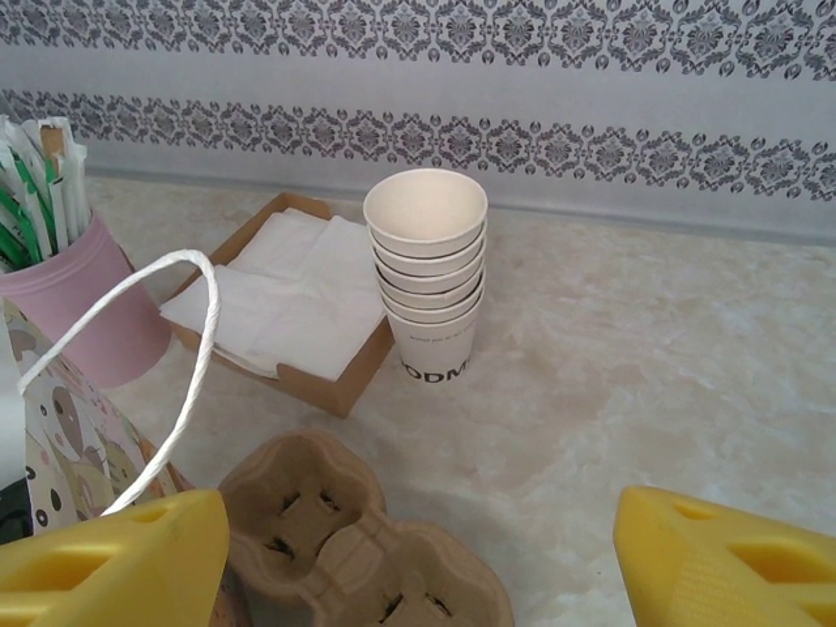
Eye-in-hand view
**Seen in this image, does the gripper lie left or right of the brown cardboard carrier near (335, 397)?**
right

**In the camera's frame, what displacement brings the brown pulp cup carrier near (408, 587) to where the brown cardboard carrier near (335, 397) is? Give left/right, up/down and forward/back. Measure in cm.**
6.6 left, 11.2 up, 10.3 forward

